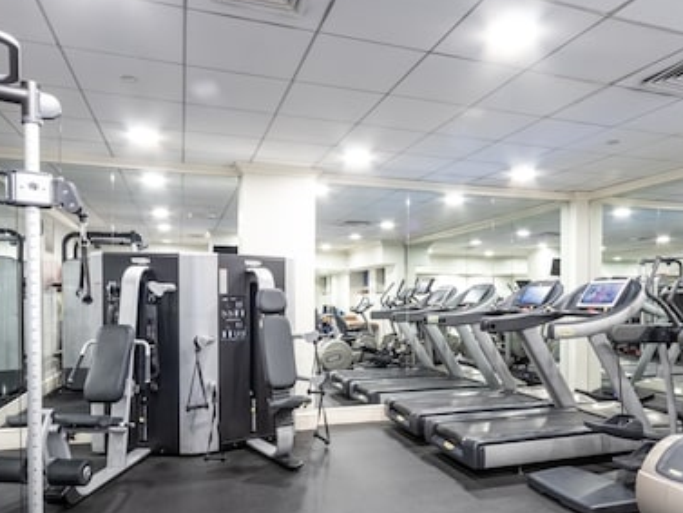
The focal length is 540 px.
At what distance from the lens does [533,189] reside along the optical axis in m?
7.37

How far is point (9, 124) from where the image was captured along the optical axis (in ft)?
16.7

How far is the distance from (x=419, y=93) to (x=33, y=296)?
2914mm

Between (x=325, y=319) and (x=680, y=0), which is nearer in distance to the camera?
(x=680, y=0)

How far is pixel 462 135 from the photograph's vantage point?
5099mm

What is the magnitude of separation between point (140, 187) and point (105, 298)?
2354mm

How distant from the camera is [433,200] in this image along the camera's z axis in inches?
303

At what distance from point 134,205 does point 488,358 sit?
545 cm

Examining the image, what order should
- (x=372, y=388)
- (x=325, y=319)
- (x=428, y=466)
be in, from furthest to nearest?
1. (x=325, y=319)
2. (x=372, y=388)
3. (x=428, y=466)

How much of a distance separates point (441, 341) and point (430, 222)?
2.60 meters

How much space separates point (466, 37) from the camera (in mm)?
3255

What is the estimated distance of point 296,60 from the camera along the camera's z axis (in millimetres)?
3644

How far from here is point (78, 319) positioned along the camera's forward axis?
769 cm

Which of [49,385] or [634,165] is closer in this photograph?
[634,165]

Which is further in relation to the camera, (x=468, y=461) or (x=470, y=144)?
(x=470, y=144)

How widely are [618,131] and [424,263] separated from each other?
17.7 feet

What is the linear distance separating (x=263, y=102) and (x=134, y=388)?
8.34 feet

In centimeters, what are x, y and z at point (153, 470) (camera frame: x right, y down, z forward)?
(-154, 176, 441)

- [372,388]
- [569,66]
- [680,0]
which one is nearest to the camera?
[680,0]

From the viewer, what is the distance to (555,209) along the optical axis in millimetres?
7842

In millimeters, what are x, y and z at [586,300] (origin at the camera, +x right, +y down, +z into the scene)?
(2003, 359, 4250)

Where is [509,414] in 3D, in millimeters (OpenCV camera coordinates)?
(1621, 1515, 4953)

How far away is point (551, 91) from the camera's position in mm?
4014
